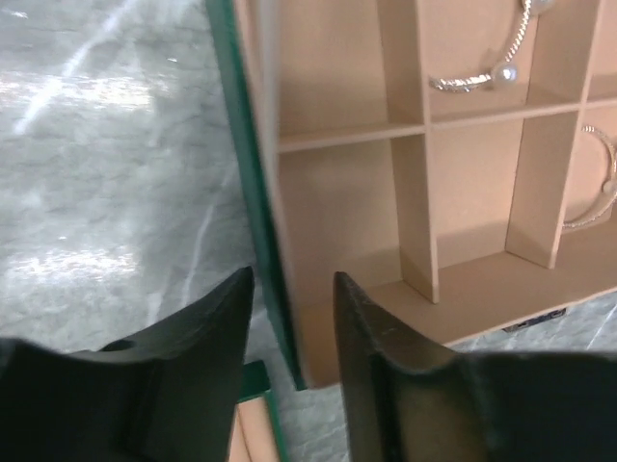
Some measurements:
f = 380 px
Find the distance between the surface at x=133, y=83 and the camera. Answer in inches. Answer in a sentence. The depth is 5.9 inches.
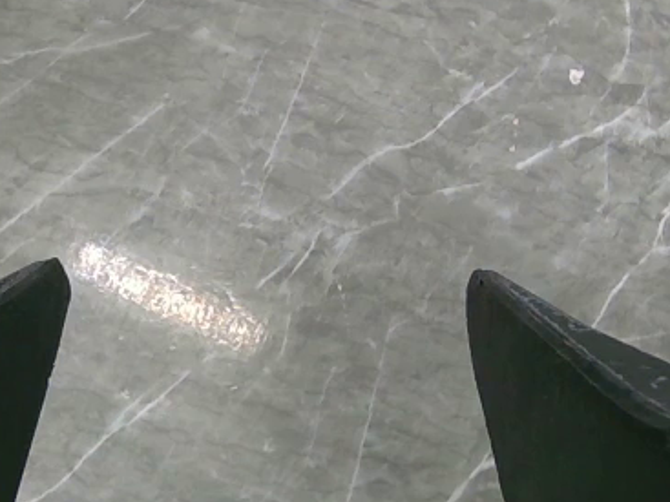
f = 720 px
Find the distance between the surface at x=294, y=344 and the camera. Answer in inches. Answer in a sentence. The depth is 13.3 inches.
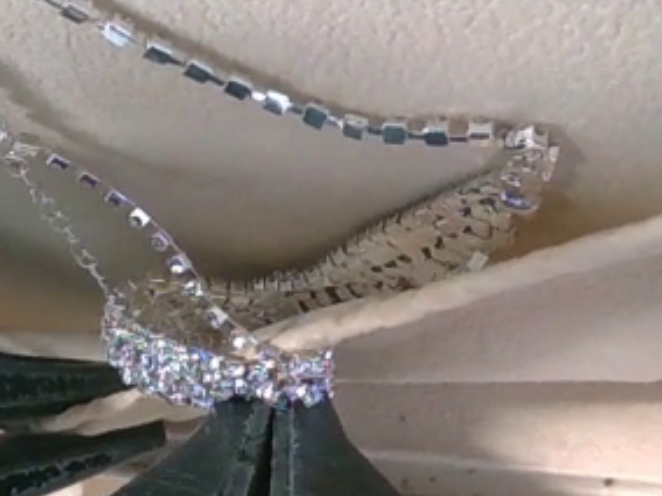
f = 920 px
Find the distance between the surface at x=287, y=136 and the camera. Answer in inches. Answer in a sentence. The depth is 3.8 inches.
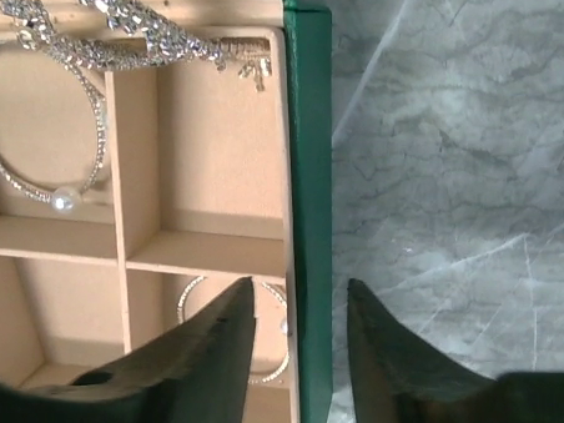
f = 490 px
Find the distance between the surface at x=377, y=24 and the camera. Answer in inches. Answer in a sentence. The depth is 6.7 inches.
